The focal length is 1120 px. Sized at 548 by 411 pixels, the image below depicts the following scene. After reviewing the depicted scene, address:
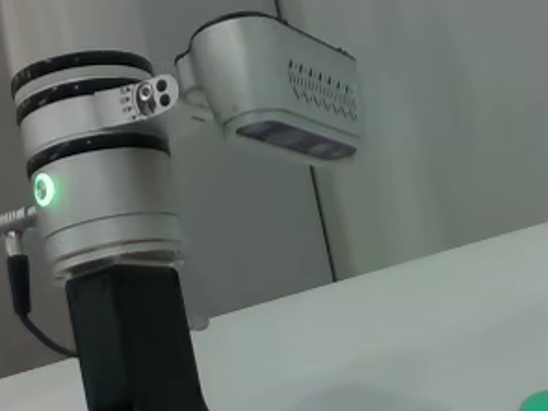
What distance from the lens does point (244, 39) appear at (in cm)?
41.9

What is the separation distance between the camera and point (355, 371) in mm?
655

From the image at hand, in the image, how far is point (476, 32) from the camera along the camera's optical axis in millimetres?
1080

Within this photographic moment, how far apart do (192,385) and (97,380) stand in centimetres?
3.5

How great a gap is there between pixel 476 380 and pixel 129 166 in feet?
0.909

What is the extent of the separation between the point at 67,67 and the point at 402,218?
3.163 ft

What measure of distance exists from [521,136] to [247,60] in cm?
67.5

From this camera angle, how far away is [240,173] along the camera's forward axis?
1531 mm

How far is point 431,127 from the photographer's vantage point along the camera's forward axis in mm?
1221

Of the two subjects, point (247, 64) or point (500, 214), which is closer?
point (247, 64)

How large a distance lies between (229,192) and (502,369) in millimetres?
934

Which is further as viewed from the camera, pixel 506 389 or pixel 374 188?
pixel 374 188

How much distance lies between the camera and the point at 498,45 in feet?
3.439

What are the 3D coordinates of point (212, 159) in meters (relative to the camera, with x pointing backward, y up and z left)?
(-1.516, 0.062, 0.081)

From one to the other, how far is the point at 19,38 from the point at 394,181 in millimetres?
940

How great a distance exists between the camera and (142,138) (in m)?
0.429

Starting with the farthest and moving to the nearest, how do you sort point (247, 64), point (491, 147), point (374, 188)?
1. point (374, 188)
2. point (491, 147)
3. point (247, 64)

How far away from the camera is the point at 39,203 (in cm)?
42.8

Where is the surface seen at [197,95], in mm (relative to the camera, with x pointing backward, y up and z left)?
(-426, 41, 28)

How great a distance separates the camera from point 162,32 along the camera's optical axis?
1.465 m

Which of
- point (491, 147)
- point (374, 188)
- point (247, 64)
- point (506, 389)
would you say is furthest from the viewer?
point (374, 188)

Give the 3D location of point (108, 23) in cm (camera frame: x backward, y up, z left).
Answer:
(-44.2, 6.9, 6.2)
